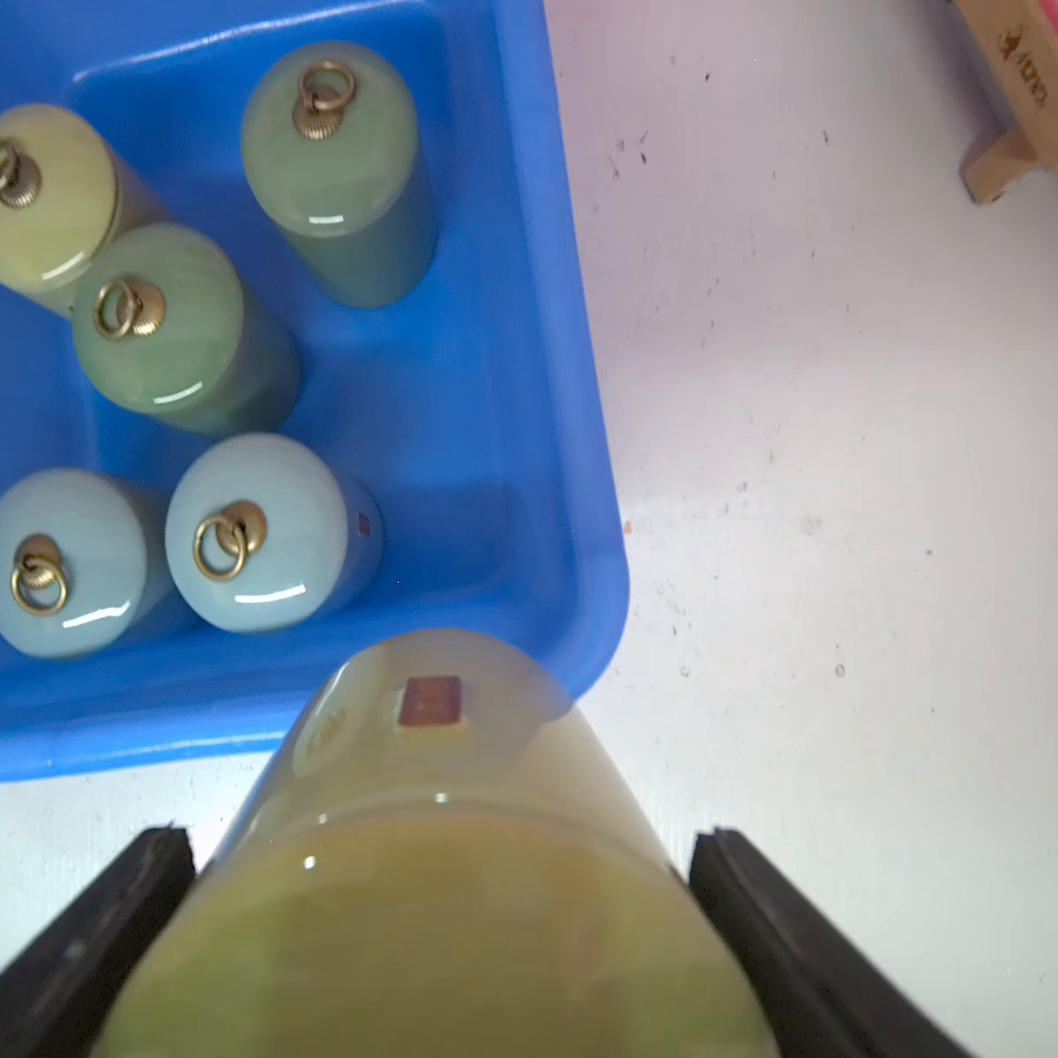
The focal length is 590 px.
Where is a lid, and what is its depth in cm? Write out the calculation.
Pixel: (331, 141)
Edge pixels: (243, 149), (416, 128)
Size in the image = sqrt((416 - 243)^2 + (149 - 128)^2) = 174 px
Physical size ≈ 7.7 cm
Distance from the camera = focal length * physical size / size in the image = 590 * 7.7 / 174 = 26.1 cm
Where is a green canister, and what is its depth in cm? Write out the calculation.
Pixel: (183, 346)
Edge pixels: (112, 401), (249, 288)
Size in the image = sqrt((249 - 112)^2 + (401 - 288)^2) = 178 px
Physical size ≈ 7.7 cm
Distance from the camera = focal length * physical size / size in the image = 590 * 7.7 / 178 = 25.5 cm
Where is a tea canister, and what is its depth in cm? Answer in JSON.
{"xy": [48, 196], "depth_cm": 26.8}
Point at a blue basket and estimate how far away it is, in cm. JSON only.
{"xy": [448, 402], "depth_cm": 33.9}
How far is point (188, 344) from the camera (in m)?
0.261
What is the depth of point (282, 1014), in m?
0.062
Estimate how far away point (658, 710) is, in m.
0.317
